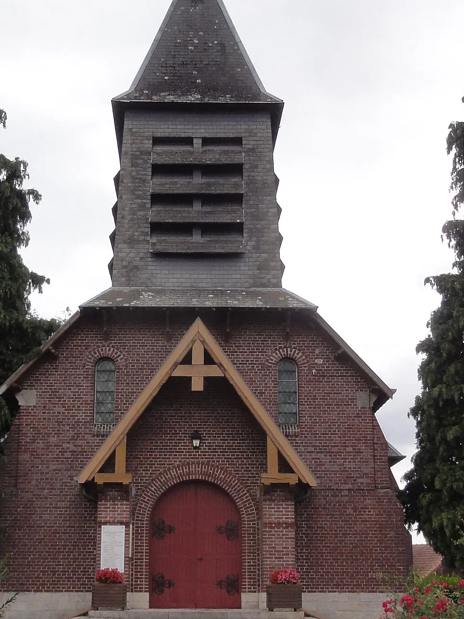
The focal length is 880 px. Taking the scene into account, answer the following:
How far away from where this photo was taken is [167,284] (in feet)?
68.0

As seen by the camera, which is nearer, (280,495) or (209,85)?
(280,495)

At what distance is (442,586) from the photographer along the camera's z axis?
510 inches

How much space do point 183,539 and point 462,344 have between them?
6.65 m

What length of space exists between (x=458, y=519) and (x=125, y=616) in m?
6.24

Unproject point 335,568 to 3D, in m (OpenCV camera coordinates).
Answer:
(2.07, 5.16, 17.47)

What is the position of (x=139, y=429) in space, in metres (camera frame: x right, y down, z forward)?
(-1.89, 2.45, 17.88)

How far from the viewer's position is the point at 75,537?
57.6 ft

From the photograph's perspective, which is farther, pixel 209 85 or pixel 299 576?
pixel 209 85

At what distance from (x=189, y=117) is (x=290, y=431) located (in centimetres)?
910

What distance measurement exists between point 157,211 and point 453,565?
10.7 m

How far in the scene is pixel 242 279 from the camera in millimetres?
20921

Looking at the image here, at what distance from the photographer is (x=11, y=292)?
18.8m

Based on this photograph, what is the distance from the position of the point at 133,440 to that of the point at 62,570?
2.95 metres

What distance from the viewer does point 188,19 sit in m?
25.9

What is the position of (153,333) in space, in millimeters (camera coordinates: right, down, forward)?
(-1739, 531, 19478)

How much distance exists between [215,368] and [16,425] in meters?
4.55

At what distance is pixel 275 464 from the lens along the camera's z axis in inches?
664

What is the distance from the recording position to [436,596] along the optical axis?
12.0 m

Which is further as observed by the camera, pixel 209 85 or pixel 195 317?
pixel 209 85

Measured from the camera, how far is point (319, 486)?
18.1 meters
